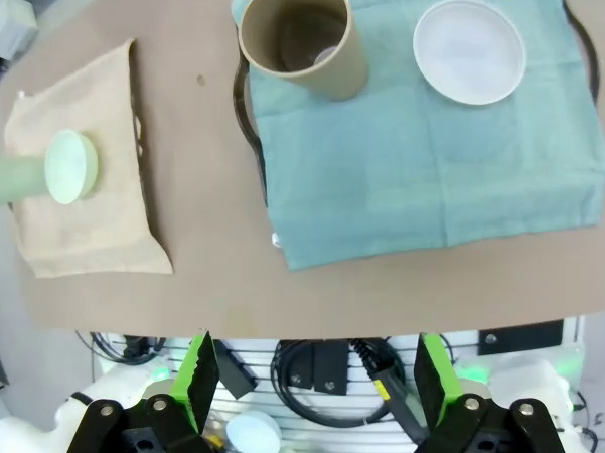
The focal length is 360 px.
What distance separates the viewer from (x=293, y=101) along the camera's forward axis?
40.7cm

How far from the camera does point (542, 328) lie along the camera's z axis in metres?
0.488

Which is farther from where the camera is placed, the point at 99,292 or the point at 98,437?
the point at 99,292

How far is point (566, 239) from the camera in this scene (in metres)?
0.347

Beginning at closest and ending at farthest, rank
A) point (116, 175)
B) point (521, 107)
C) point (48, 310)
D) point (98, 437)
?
point (98, 437), point (521, 107), point (116, 175), point (48, 310)

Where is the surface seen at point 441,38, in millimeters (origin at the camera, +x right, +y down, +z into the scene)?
(150, -206, 344)

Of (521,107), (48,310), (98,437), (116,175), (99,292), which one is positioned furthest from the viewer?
(48,310)

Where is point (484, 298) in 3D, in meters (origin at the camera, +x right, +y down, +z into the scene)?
(0.213, 0.083, 0.387)

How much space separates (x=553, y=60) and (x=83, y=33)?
0.706 m

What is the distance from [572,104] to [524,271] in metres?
0.201

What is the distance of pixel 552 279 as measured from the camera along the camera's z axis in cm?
35.8

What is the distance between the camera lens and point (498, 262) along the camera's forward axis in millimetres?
376

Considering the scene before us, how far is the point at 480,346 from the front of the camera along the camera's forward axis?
523 millimetres

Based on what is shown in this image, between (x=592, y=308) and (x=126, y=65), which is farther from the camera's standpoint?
(x=126, y=65)

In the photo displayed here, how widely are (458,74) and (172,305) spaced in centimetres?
48.9

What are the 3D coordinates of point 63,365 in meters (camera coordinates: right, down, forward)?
(-1.705, 0.972, 2.084)

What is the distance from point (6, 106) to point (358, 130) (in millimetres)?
769

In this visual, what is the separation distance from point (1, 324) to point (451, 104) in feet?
11.772

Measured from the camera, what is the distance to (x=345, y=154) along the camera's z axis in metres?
0.400

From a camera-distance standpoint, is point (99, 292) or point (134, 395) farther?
point (134, 395)

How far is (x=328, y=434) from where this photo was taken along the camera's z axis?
644 mm

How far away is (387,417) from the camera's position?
59.9cm

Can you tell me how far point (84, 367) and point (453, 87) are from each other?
254.1 cm
